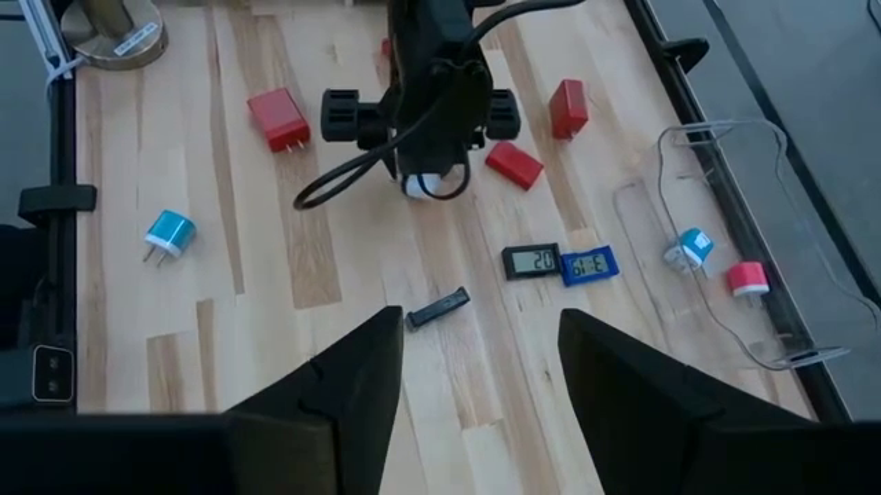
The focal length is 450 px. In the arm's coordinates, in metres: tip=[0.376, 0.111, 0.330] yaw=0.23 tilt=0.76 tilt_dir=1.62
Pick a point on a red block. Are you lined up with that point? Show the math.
Red block: at (282, 123)
Spot straight below the gripper: (391, 402)
Error right in the picture ≈ -0.130 m
Error up in the picture ≈ 0.279 m
Picture right, in the arm's axes = (cos(yaw), sin(yaw)) = (cos(0.23), sin(0.23)) = (0.974, 0.228)
Picture up, in the arm's axes = (-sin(yaw), cos(yaw)) = (-0.228, 0.974)
Move = error right · picture right + error up · picture up = -0.130 · (0.974, 0.228) + 0.279 · (-0.228, 0.974) = (-0.190, 0.242) m
Goal = tip + move = (0.376, 0.111) + (-0.190, 0.242) = (0.186, 0.353) m
Distance to move = √((-0.190)² + 0.242²) = 0.308 m
Lined up (within 0.02 m)? 0.308 ≥ 0.02, so no
